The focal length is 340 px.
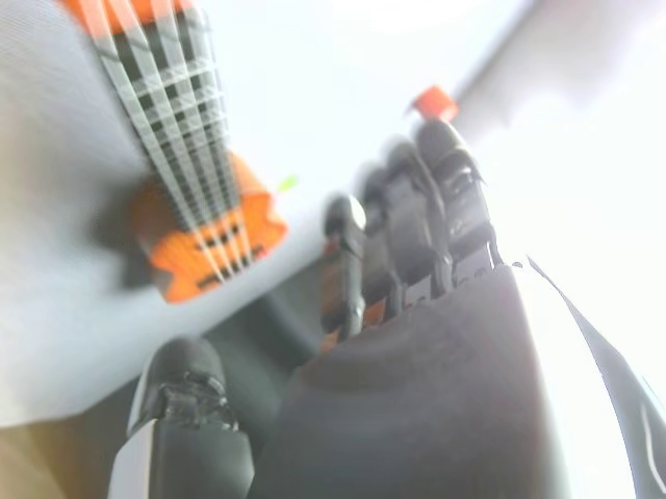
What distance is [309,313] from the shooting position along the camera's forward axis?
2.459 feet

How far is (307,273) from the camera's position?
0.761 metres

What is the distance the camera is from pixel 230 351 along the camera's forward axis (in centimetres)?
67.7

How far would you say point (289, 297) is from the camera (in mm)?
745
